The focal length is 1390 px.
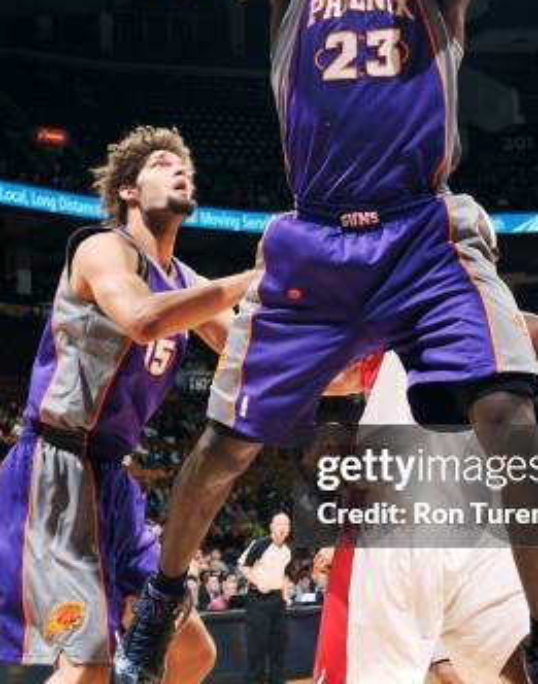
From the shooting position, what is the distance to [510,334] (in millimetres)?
3269

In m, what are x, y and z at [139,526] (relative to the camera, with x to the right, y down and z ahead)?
(-0.41, 0.58, 4.42)

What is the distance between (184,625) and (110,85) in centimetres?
2682

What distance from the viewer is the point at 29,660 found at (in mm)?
4093

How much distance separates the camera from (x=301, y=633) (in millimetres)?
16411

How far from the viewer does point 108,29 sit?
30.9 metres

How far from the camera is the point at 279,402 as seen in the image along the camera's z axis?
3.36m

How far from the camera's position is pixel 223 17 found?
1251 inches

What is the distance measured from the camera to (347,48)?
3.54 metres

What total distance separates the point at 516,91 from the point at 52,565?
29451 mm

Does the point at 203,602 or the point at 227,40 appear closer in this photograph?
the point at 203,602

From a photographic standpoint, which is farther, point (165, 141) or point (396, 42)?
point (165, 141)

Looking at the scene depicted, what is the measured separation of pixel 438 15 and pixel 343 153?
1.54 feet

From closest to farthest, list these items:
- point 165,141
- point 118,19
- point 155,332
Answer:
point 155,332
point 165,141
point 118,19

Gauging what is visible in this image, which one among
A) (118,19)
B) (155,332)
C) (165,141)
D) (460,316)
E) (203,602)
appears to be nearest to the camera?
(460,316)

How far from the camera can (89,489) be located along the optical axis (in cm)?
432

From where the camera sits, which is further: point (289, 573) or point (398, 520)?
point (289, 573)

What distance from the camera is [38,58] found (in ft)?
96.3

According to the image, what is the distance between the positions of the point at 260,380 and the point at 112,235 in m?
1.15

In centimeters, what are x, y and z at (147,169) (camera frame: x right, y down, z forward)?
(-40, -57, 459)

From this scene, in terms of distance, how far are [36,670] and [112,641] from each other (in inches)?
381

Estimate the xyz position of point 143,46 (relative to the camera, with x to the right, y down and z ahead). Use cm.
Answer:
(-278, -655, 3060)

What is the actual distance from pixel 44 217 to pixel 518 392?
22.8 meters
